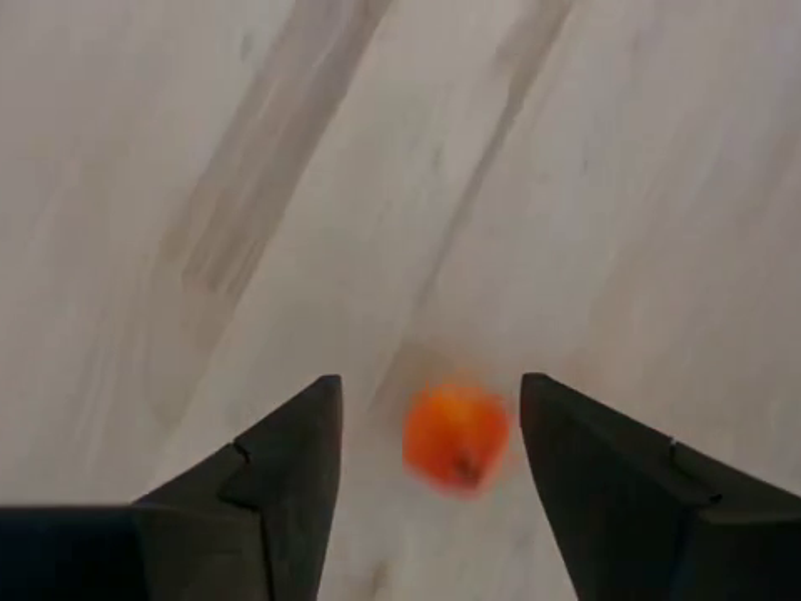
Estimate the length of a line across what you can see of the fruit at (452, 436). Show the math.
Actual size ≈ 2.8 cm
Endpoints: (402, 425), (505, 448)
Apparent size = √((505 - 402)² + (448 - 425)²) = 106 px
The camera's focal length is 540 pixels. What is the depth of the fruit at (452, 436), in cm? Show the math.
Distance = focal length · actual size / apparent size = 540 · 2.8 / 106 = 14.3 cm
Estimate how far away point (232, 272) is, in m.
0.154
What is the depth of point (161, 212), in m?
0.152
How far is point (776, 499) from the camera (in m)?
0.059
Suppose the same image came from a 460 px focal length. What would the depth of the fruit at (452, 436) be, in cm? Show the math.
Distance = focal length · actual size / apparent size = 460 · 2.8 / 106 = 12.2 cm
